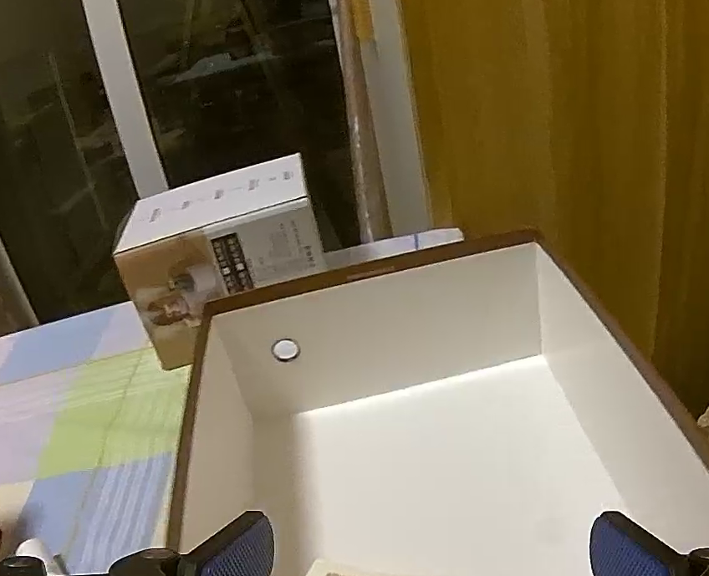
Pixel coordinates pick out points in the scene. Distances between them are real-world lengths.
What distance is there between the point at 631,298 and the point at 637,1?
1.326 feet

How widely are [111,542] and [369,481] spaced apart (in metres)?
0.204

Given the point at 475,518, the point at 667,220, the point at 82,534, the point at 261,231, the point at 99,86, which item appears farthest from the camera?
the point at 99,86

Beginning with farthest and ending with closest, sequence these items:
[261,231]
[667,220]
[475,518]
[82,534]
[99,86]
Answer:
[99,86]
[667,220]
[261,231]
[82,534]
[475,518]

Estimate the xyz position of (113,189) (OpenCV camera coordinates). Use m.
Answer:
(-0.765, -0.327, 1.879)

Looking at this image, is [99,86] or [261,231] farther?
[99,86]

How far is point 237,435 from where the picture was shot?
436 millimetres

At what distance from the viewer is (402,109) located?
2.561ft

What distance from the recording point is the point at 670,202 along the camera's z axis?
74.2cm

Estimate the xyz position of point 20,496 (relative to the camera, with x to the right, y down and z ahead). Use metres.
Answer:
(-0.306, 0.175, 0.486)

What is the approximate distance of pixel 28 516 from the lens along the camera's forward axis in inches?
18.19

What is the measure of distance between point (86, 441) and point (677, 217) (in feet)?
2.454

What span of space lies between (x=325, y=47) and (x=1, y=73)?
1.013 m

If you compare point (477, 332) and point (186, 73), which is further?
point (186, 73)

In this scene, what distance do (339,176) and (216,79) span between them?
19.96 inches

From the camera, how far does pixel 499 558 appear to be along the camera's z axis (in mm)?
346

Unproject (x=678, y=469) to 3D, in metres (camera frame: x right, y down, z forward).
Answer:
(0.156, 0.085, 0.265)

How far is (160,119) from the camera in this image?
1.724 meters

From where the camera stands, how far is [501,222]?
0.740m

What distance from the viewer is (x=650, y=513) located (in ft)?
1.005

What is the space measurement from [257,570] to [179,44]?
1.864 meters

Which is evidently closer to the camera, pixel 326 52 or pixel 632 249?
pixel 632 249

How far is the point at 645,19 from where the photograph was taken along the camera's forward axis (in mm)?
626
